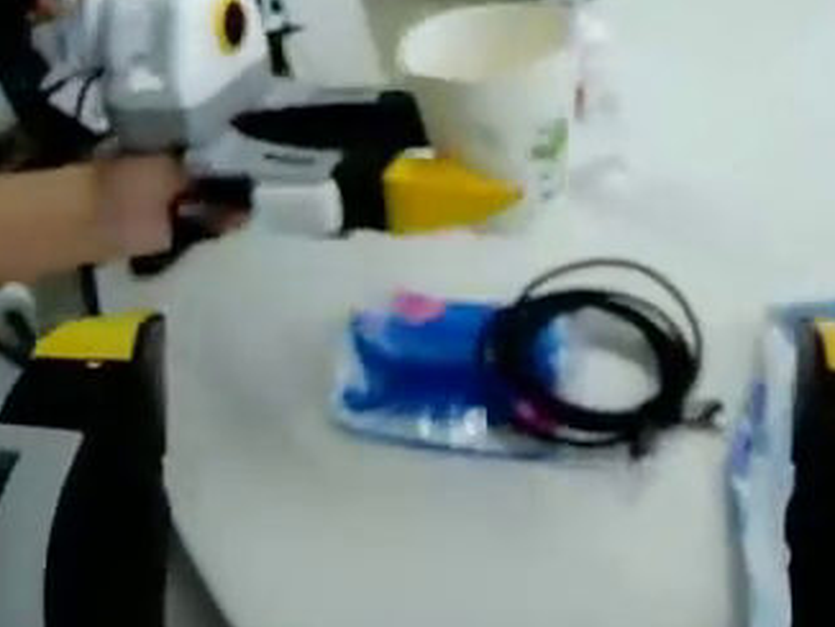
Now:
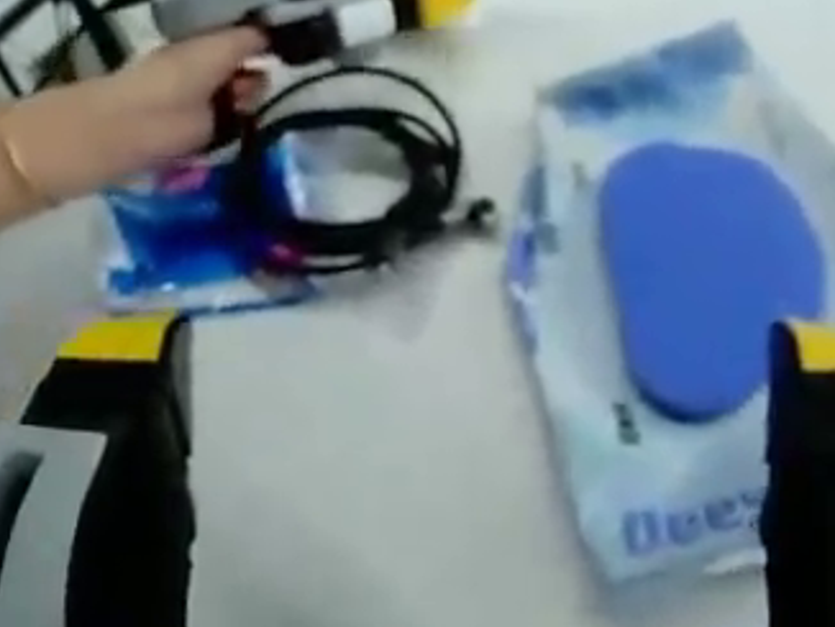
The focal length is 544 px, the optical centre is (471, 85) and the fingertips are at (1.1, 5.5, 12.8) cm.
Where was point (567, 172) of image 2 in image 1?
[785, 388]
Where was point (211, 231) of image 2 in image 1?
[455, 376]
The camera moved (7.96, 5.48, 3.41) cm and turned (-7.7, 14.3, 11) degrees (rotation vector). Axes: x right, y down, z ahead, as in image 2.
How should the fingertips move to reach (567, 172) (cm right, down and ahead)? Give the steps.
In image 1: (785, 388)
Lens distortion: too large to triangulate
Depth ≈ 21.9 cm
Right of the camera = (x − centre x) × depth ÷ focal length = (567 − 471) × 21.9 ÷ 544 = 3.9 cm
Down from the camera = (y − centre y) × depth ÷ focal length = (172 − 85) × 21.9 ÷ 544 = 3.5 cm
Offset = (right, down, depth) − fingertips = (3.9, 3.5, 21.9) − (1.1, 5.5, 12.8) = (2.8, -2.0, 9.1) cm
If I closed now, would that point be between the fingertips? no
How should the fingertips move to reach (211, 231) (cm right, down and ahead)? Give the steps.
In image 1: (455, 376)
Lens distortion: too large to triangulate
Depth ≈ 23.9 cm
Right of the camera ≈ -12.8 cm
Down from the camera ≈ 7.2 cm
Offset = (right, down, depth) − fingertips = (-12.8, 7.2, 23.9) − (1.1, 5.5, 12.8) = (-13.9, 1.7, 11.1) cm
If I closed now, would that point be between the fingertips? no
